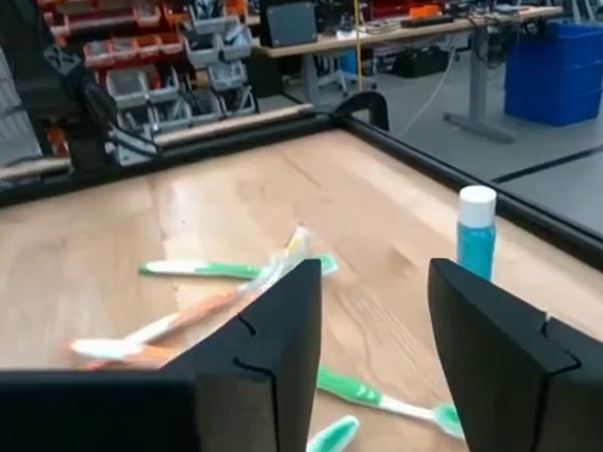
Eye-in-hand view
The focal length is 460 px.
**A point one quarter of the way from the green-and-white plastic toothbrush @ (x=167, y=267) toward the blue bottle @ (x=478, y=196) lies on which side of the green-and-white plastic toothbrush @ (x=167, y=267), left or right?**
right

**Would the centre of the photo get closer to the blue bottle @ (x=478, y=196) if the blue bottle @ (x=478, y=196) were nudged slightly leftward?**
yes

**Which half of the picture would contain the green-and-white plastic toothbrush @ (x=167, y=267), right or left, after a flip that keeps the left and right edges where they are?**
left

